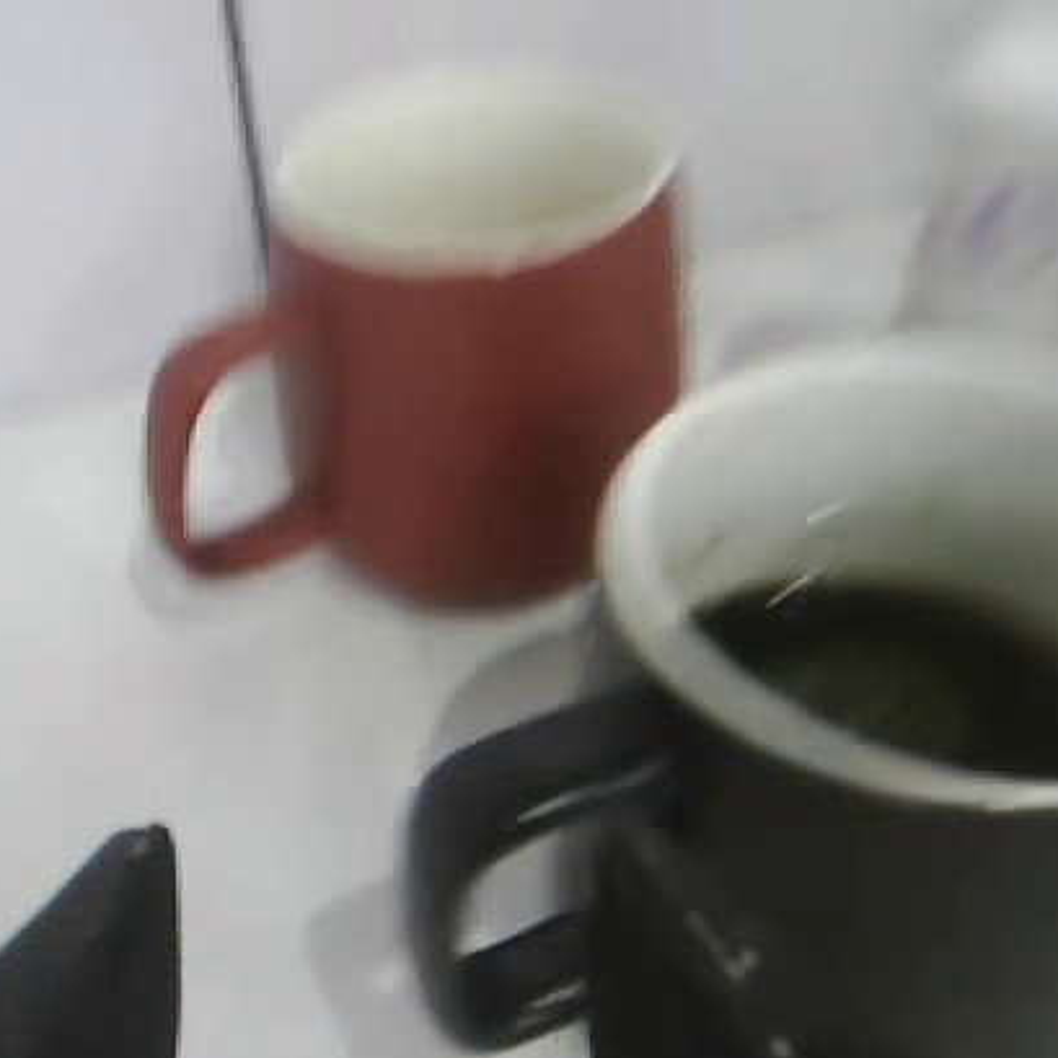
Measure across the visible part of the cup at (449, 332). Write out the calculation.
Actual size: about 8.9 cm
Endpoints: (261, 308), (682, 362)
Size in the image = sqrt((682 - 261)^2 + (362 - 308)^2) = 424 px
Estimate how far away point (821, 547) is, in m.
0.202
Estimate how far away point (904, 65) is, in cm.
35.8
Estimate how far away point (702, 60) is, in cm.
34.0
